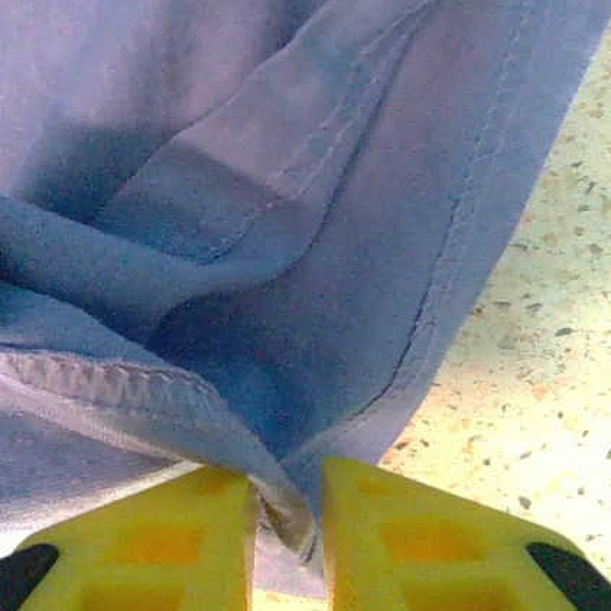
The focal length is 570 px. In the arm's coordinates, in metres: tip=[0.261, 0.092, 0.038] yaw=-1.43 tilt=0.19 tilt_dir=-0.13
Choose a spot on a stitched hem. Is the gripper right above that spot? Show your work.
Stitched hem: at (104, 386)
Spot straight below the gripper: (287, 484)
Error right in the picture ~ -0.026 m
Error up in the picture ~ 0.024 m
Picture right, in the arm's axes = (cos(yaw), sin(yaw)) = (cos(-1.43), sin(-1.43)) = (0.140, -0.990)
Picture up, in the arm's axes = (-sin(yaw), cos(yaw)) = (0.990, 0.140)
Move = error right * picture right + error up * picture up = -0.026 * (0.140, -0.990) + 0.024 * (0.990, 0.140) = (0.020, 0.029) m
Target = tip + move = (0.261, 0.092) + (0.020, 0.029) = (0.281, 0.121) m
Length of the move = sqrt(0.020**2 + 0.029**2) = 0.035 m
Lined up (within 0.02 m)? 0.035 >= 0.02, so no
